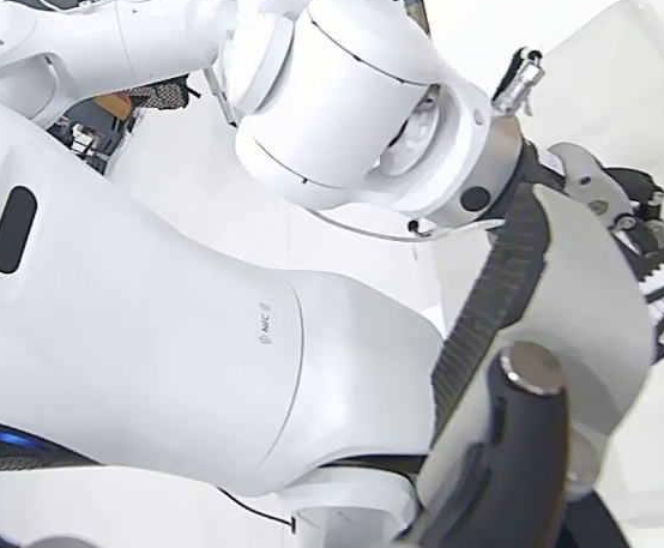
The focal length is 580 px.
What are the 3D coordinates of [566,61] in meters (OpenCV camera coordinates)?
(0.210, -0.192, 0.538)

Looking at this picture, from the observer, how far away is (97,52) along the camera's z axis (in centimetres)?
47.4

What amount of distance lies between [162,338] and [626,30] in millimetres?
464

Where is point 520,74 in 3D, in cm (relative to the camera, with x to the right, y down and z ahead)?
(9.7, -10.3, 30.7)

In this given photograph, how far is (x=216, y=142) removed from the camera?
3220mm

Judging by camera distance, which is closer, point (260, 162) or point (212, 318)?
point (260, 162)

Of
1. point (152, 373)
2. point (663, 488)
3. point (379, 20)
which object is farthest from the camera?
point (152, 373)

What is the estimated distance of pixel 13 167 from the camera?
0.373m

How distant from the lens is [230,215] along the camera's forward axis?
2.752m

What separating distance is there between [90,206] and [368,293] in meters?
0.284

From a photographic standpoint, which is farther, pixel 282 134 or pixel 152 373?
pixel 152 373

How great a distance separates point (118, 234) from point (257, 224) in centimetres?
207.0

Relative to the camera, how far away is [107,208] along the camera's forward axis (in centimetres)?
43.6

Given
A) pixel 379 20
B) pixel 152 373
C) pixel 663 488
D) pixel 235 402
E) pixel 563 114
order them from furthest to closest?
pixel 563 114 > pixel 235 402 > pixel 152 373 > pixel 663 488 > pixel 379 20

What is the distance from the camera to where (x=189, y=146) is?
11.650 ft

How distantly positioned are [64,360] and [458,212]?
278 mm

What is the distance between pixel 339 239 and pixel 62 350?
5.212 feet

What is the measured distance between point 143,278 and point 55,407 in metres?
0.111

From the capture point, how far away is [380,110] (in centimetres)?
27.7

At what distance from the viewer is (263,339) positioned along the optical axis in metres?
0.492

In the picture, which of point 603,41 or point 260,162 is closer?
point 260,162

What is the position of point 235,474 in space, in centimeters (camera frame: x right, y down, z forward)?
(-8.9, 17.6, 51.2)

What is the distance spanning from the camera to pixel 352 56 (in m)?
0.259
